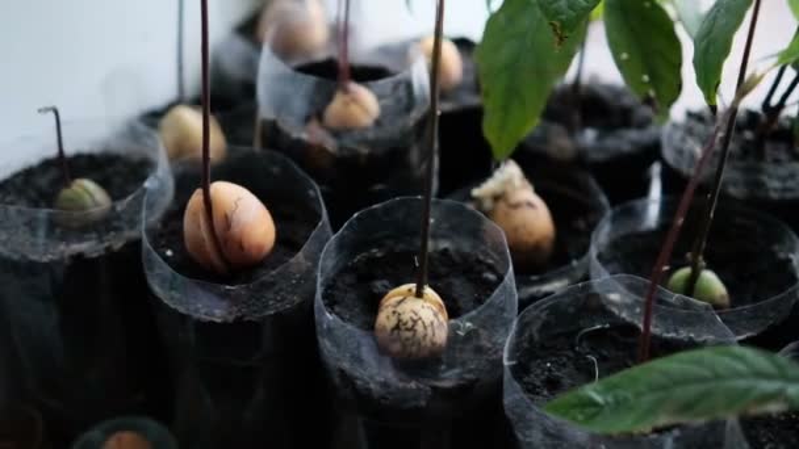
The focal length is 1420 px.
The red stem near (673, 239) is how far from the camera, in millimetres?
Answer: 613 mm
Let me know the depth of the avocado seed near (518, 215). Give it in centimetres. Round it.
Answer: 78 cm
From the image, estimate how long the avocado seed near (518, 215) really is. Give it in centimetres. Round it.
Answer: 6 cm
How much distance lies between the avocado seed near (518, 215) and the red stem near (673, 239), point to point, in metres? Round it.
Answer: 0.18 m
